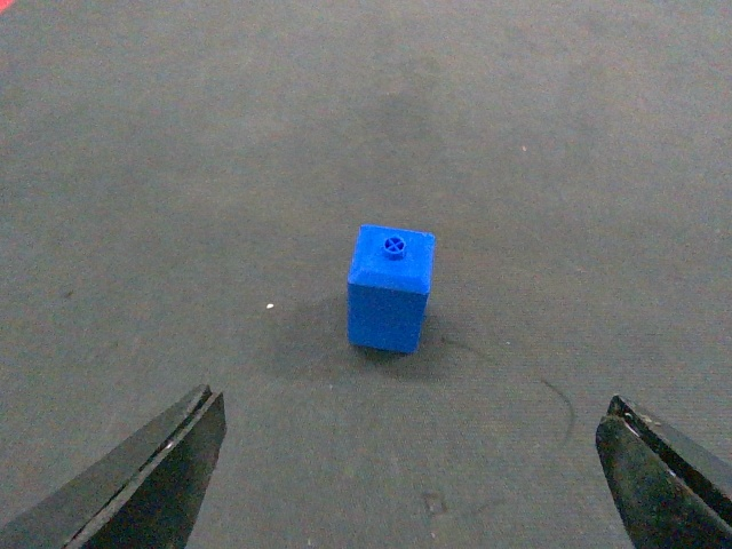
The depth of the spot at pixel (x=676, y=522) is 8 cm.
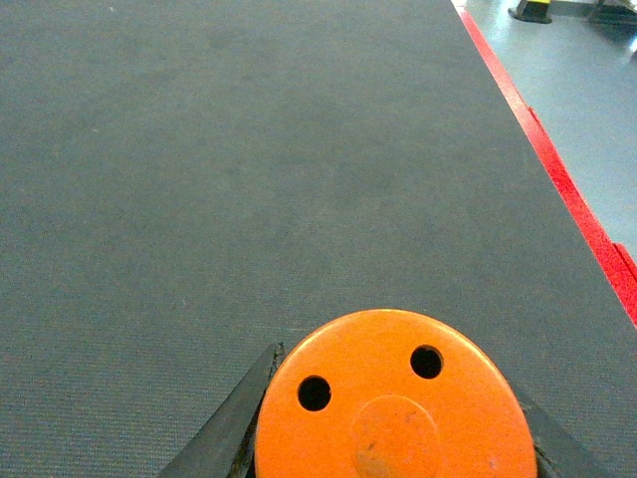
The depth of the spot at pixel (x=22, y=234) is 32 cm.
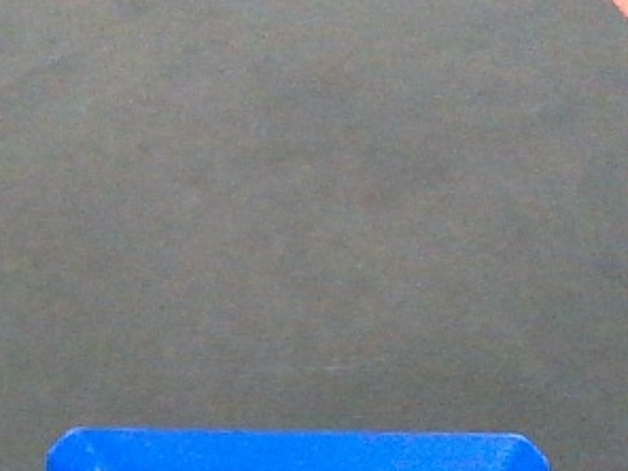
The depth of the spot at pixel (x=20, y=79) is 72 cm.
